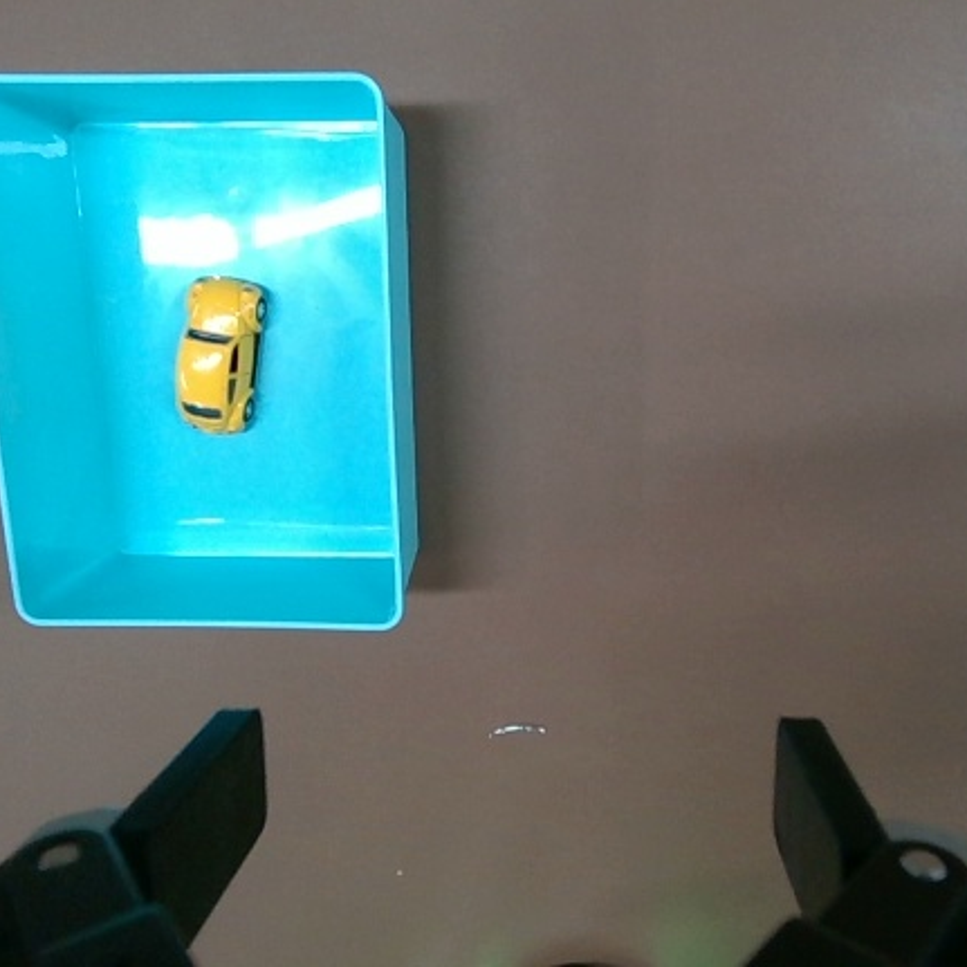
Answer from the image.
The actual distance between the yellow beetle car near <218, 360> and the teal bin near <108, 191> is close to 140 mm.
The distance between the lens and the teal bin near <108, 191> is 579 mm.
